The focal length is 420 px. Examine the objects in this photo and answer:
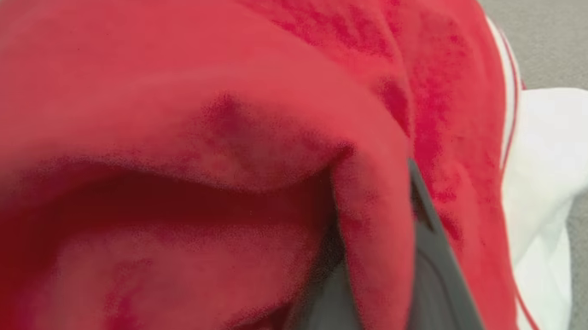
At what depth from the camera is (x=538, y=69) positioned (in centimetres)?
25.8

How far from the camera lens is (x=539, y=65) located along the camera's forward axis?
0.264 meters

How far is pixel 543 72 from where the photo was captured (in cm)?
25.7

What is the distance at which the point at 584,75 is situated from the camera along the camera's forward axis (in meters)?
0.268
